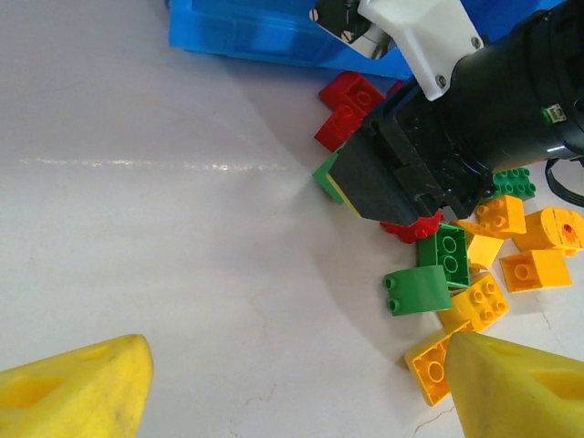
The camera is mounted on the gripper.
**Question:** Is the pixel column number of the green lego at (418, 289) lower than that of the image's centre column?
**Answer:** no

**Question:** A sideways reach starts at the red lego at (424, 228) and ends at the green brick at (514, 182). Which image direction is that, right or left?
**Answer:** right

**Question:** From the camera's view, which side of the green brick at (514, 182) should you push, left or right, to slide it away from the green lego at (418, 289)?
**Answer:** left

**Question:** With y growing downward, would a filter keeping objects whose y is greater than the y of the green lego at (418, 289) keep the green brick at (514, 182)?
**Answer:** no

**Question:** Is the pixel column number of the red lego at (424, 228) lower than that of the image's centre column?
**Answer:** no

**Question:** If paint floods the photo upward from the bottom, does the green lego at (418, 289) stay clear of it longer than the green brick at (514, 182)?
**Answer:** no

